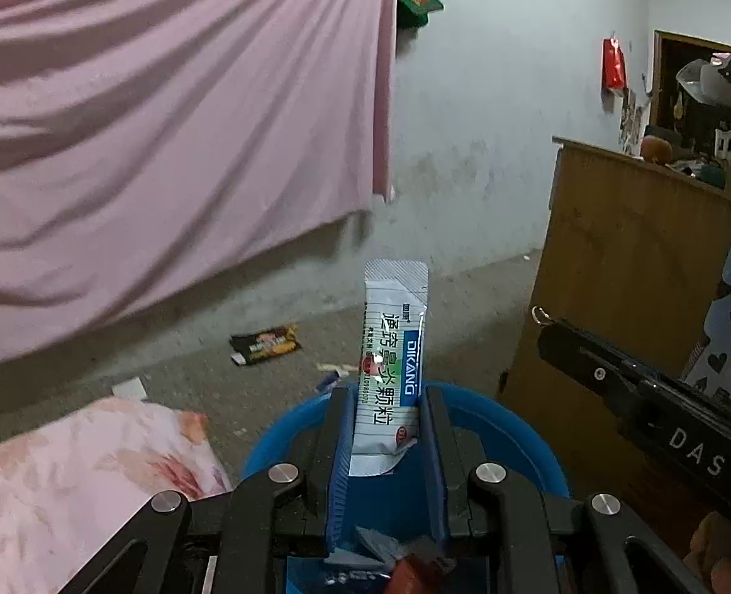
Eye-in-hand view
The white sachet at <390, 368> sits 12.4 cm from the camera.
From the lens, the blue basin at <531, 462> is about 29.9 cm away.
The real-world distance between the surface at <689, 243> and the blue basin at <531, 462> is approximately 47.7 cm.
Comparing the surface at <329, 94> with the surface at <565, 99>, the nearer to the camera is the surface at <329, 94>.
